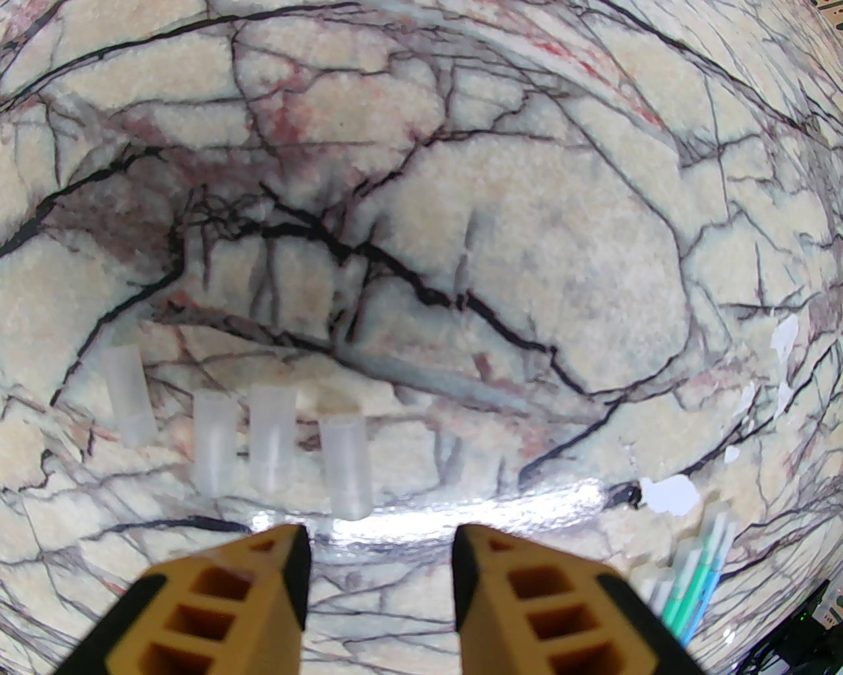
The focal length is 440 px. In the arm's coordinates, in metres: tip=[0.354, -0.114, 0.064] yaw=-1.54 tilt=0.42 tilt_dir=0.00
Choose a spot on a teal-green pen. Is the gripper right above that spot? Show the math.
Teal-green pen: pixel (718, 511)
Going straight down, the gripper lands at: (357, 448)
Error right in the picture ~ 0.188 m
Error up in the picture ~ -0.057 m
Picture right, in the arm's axes = (cos(yaw), sin(yaw)) = (cos(-1.54), sin(-1.54)) = (0.031, -1.000)
Picture up, in the arm's axes = (-sin(yaw), cos(yaw)) = (1.000, 0.031)
Move = error right * picture right + error up * picture up = 0.188 * (0.031, -1.000) + (-0.057) * (1.000, 0.031) = (-0.051, -0.190) m
New position = tip + move = (0.354, -0.114) + (-0.051, -0.190) = (0.303, -0.304) m
Length of the move = sqrt((-0.051)**2 + (-0.190)**2) = 0.197 m
Lined up (within 0.02 m)? 0.197 >= 0.02, so no
